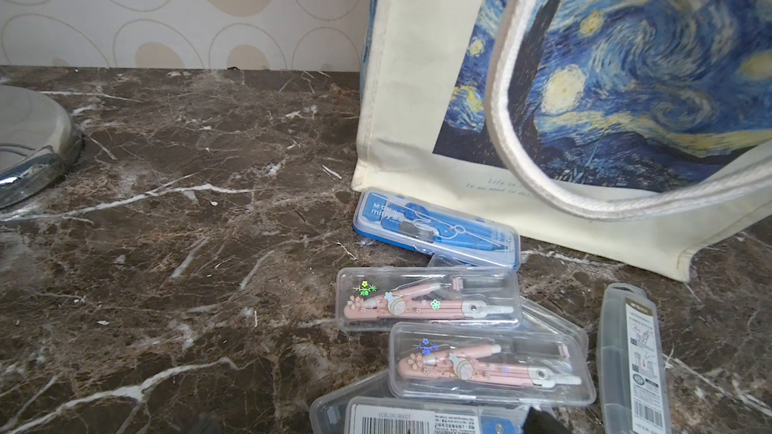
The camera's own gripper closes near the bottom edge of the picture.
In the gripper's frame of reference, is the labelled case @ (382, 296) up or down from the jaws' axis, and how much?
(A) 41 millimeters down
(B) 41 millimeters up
A
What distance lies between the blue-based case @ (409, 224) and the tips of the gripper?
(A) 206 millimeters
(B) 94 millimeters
A
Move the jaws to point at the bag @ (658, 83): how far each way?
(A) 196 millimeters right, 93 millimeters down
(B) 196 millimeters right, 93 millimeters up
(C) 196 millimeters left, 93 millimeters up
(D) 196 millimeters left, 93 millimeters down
B
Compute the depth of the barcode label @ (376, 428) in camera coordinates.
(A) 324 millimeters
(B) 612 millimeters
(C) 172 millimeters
C
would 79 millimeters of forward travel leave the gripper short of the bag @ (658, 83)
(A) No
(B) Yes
B
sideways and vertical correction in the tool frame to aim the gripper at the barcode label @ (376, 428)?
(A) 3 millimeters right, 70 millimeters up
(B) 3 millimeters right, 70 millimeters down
B
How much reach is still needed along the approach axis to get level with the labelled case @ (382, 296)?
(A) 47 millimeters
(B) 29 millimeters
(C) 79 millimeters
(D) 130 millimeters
D
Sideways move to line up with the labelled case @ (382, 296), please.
8 millimeters right
